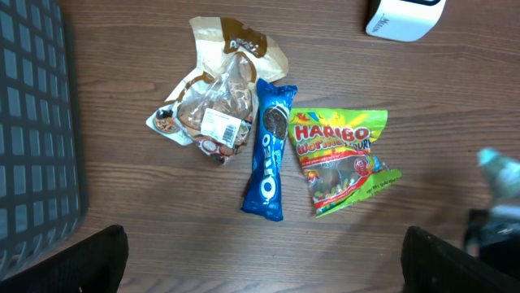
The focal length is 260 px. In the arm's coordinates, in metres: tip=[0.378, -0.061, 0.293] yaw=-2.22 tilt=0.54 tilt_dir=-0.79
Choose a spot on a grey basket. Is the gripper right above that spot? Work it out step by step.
Grey basket: pixel (44, 199)
Spot straight below the gripper: (243, 185)
Error right in the picture ≈ -0.210 m
Error up in the picture ≈ -0.008 m
Picture right, in the arm's axes = (cos(yaw), sin(yaw)) = (cos(-2.22), sin(-2.22)) = (-0.605, -0.797)
Picture up, in the arm's axes = (-sin(yaw), cos(yaw)) = (0.797, -0.605)
Move = error right · picture right + error up · picture up = -0.210 · (-0.605, -0.797) + (-0.008) · (0.797, -0.605) = (0.121, 0.172) m
Goal = tip + move = (0.378, -0.061) + (0.121, 0.172) = (0.499, 0.111) m
Distance to move = √(0.121² + 0.172²) = 0.210 m
Lined up (within 0.02 m)? 0.210 ≥ 0.02, so no
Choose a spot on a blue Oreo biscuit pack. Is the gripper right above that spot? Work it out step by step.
Blue Oreo biscuit pack: pixel (262, 203)
Spot straight below the gripper: (243, 185)
Error right in the picture ≈ 0.026 m
Error up in the picture ≈ -0.021 m
Picture right, in the arm's axes = (cos(yaw), sin(yaw)) = (cos(-2.22), sin(-2.22)) = (-0.605, -0.797)
Picture up, in the arm's axes = (-sin(yaw), cos(yaw)) = (0.797, -0.605)
Move = error right · picture right + error up · picture up = 0.026 · (-0.605, -0.797) + (-0.021) · (0.797, -0.605) = (-0.032, -0.008) m
Goal = tip + move = (0.378, -0.061) + (-0.032, -0.008) = (0.346, -0.069) m
Distance to move = √((-0.032)² + (-0.008)²) = 0.033 m
Lined up (within 0.02 m)? 0.033 ≥ 0.02, so no
